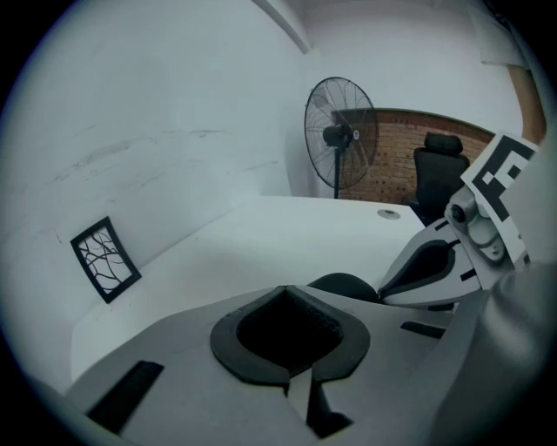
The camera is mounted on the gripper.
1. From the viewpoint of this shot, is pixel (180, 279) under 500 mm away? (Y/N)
Y
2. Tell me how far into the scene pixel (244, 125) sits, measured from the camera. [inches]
It's roughly 18.1 in from the lens.
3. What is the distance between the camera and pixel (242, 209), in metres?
Pixel (242, 209) sits about 0.478 m away.
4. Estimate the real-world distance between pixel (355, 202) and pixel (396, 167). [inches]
It comes to 61.0 in.
